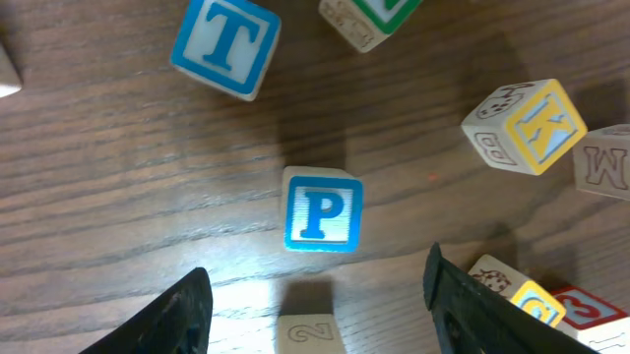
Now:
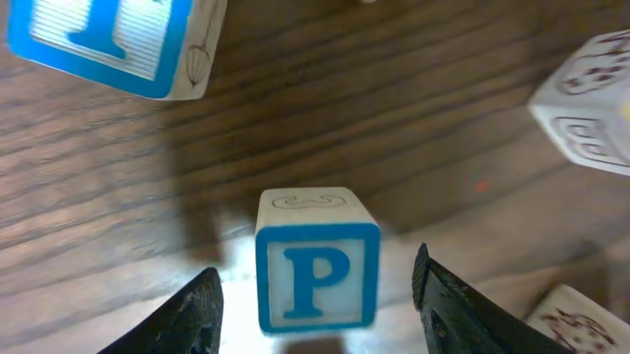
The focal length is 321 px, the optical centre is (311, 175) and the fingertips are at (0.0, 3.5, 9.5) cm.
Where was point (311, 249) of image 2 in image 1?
[321, 192]
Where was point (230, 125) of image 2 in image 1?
[268, 121]
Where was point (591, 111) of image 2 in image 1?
[490, 128]
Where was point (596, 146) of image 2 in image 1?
[497, 151]
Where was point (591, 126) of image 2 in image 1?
[492, 138]
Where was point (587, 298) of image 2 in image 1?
[500, 262]
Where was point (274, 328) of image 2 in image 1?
[292, 241]
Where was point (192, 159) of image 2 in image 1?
[239, 142]
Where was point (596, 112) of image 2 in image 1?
[492, 128]
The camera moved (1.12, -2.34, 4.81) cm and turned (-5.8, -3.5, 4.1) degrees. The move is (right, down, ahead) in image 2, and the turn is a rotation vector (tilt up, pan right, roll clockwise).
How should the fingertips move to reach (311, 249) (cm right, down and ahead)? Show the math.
In image 1: (321, 192)
Lens distortion: small
With the camera's turn undone = (321, 192) rotated by (5.8, 3.5, -4.1) degrees = (341, 158)
Parallax in y = 158 − 249 = -91 px
Pixels from centre = 158 − 175 = -17 px
Depth = (focal length × move down − pixels from centre × move ahead) / parallax = (321 × (-2.34) − (-17) × 4.81) / (-91) = (-751.14 − (-81.77)) / (-91) = -669.37 / (-91) = 7.4 cm
Right of the camera = (x − centre x) × depth / focal length = (311 − 311) × 7.4 / 321 = 0.0 cm
Down from the camera = (y − centre y) × depth / focal length = (249 − 175) × 7.4 / 321 = 1.7 cm
Offset = (right, down, depth) − fingertips = (0.0, 1.7, 7.4) − (0.0, 3.5, 9.5) = (0.0, -1.8, -2.1) cm
If I closed now, would that point be between the fingertips? no
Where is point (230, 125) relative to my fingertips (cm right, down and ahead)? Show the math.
In image 1: (268, 121)
Lens distortion: small
With the camera's turn undone = (268, 121) rotated by (5.8, 3.5, -4.1) degrees = (282, 90)
Parallax in x = 282 − 230 = 52 px
Pixels from centre = 282 − 311 = -29 px
Depth = (focal length × move right − pixels from centre × move ahead) / parallax = (321 × 1.12 − (-29) × 4.81) / 52 = (359.52 − (-139.49)) / 52 = 499.01 / 52 = 9.6 cm
Right of the camera = (x − centre x) × depth / focal length = (230 − 311) × 9.6 / 321 = -2.4 cm
Down from the camera = (y − centre y) × depth / focal length = (125 − 175) × 9.6 / 321 = -1.5 cm
Offset = (right, down, depth) − fingertips = (-2.4, -1.5, 9.6) − (0.0, 3.5, 9.5) = (-2.4, -5.0, 0.1) cm
If I closed now, would that point be between the fingertips? no
